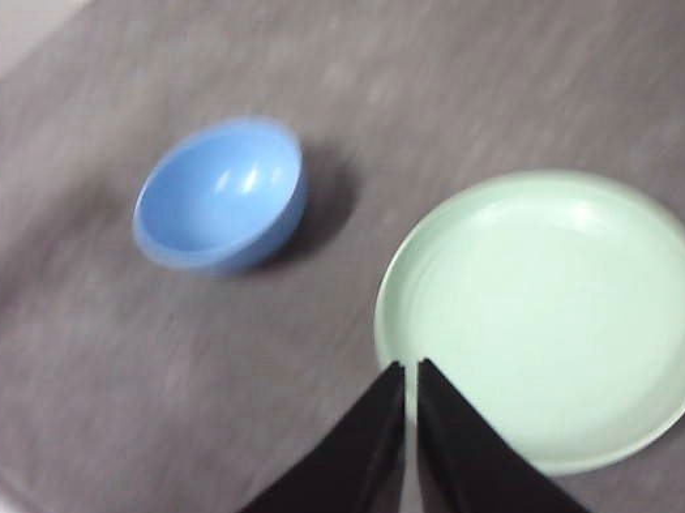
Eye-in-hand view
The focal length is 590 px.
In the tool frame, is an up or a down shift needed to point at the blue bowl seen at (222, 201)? down
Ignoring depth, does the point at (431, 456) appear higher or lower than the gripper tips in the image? lower
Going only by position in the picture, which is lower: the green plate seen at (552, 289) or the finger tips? the finger tips
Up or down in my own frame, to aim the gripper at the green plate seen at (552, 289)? down
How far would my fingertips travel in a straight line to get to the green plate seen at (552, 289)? 27.8 cm
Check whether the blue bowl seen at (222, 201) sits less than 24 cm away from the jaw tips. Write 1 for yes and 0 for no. 0
